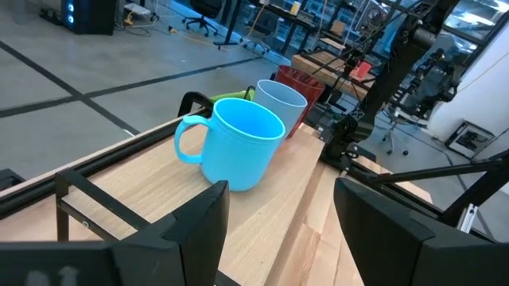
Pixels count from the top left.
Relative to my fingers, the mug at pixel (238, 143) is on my left.
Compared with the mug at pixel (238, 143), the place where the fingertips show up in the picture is lower.
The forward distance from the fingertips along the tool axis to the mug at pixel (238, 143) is 16 centimeters.
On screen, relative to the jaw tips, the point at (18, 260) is lower.
